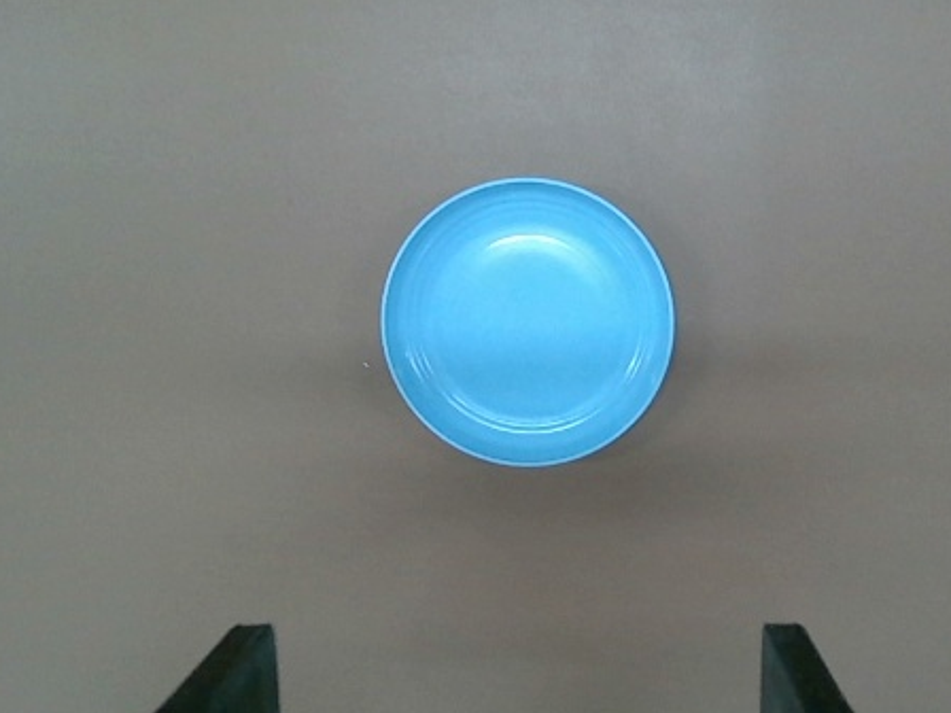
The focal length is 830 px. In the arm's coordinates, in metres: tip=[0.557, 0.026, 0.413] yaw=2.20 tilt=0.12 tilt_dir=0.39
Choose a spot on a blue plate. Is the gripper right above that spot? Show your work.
Blue plate: at (527, 300)
Spot straight below the gripper: (574, 301)
Offset right in the image: about -0.032 m
Offset up in the image: about 0.001 m
Image right, in the arm's axes = (cos(yaw), sin(yaw)) = (cos(2.20), sin(2.20)) = (-0.589, 0.808)
Image up, in the arm's axes = (-sin(yaw), cos(yaw)) = (-0.808, -0.589)
Move = offset right * image right + offset up * image up = -0.032 * (-0.589, 0.808) + 0.001 * (-0.808, -0.589) = (0.018, -0.026) m
Target = tip + move = (0.557, 0.026) + (0.018, -0.026) = (0.575, 0.000) m
Distance to move = sqrt(0.018^2 + (-0.026)^2) = 0.032 m
Lined up (within 0.02 m)? 0.032 >= 0.02, so no
